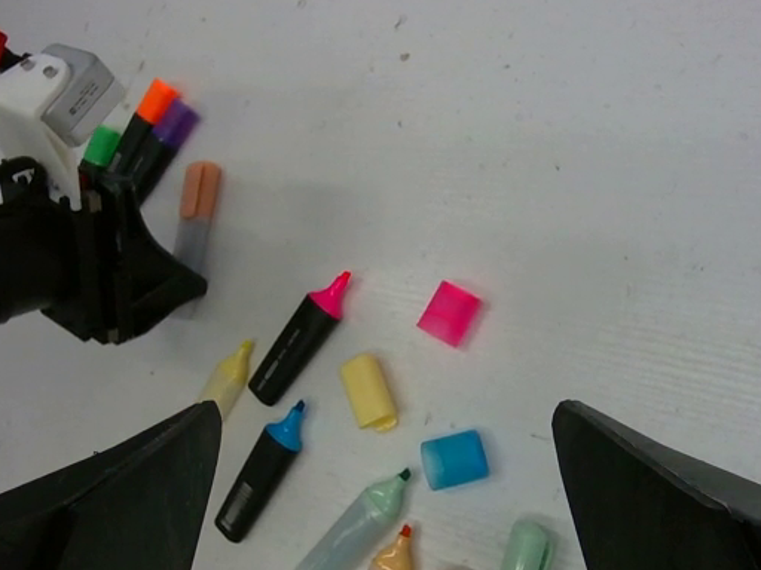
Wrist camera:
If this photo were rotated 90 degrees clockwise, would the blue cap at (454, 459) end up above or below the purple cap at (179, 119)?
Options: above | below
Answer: below
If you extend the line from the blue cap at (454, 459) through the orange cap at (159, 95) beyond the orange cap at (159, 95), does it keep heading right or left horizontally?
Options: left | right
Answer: left
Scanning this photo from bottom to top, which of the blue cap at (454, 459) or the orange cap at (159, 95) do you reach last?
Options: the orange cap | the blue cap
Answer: the orange cap
